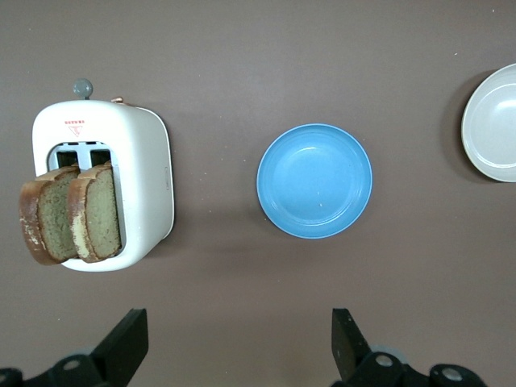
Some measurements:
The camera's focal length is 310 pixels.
Which side of the image would the blue plate seen at (x=314, y=181) move toward on its way to the bread slice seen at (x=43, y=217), the left or the right?
Left

If the gripper travels 33 inches the way it's pointing, do its fingertips pass the point level with the blue plate seen at (x=314, y=181)?
Yes

Quick one: is the bread slice farther from the lens than the blue plate seen at (x=314, y=181), or closer?
Closer

what vertical direction in the picture gets the gripper away from the bread slice, down or up?
Down

